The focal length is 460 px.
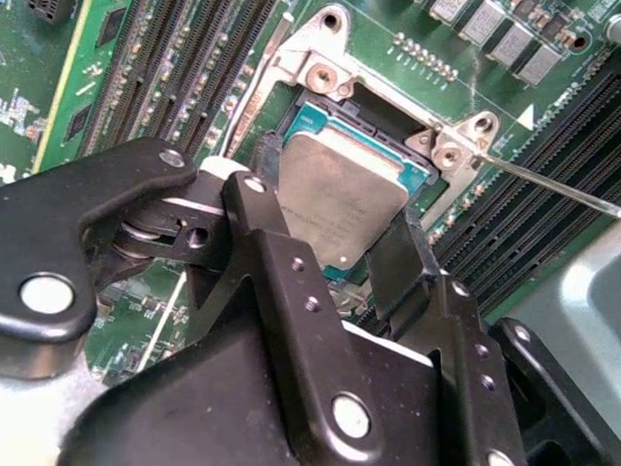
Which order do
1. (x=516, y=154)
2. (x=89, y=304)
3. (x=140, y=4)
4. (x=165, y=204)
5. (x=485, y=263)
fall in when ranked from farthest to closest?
(x=485, y=263)
(x=516, y=154)
(x=140, y=4)
(x=165, y=204)
(x=89, y=304)

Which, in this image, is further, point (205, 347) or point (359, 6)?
point (359, 6)

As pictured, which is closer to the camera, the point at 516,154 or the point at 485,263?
the point at 516,154

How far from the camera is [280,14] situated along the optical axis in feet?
0.406

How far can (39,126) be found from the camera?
0.142 meters

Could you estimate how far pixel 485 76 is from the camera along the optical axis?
0.437 ft

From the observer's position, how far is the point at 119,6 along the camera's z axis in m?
0.112

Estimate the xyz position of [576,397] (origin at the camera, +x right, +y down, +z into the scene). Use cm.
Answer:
(5.8, 3.6, 10.1)

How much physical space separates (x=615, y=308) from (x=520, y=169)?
0.195ft

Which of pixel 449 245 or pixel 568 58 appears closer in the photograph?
pixel 568 58

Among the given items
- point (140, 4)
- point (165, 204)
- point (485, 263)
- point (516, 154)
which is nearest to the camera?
point (165, 204)

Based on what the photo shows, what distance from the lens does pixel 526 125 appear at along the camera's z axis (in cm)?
14.1

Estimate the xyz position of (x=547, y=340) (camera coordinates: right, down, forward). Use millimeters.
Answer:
(85, 38, 165)

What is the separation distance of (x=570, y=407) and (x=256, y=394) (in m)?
0.071

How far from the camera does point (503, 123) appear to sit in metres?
0.141

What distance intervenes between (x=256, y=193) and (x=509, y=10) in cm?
8.4

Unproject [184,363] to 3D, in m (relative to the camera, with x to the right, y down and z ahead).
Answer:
(-0.018, 0.018, 0.064)

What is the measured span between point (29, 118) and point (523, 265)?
174 mm

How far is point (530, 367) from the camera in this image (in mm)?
105

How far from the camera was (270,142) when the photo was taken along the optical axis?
13.4 cm

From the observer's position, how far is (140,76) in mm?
130

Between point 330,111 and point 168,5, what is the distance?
5.3 centimetres
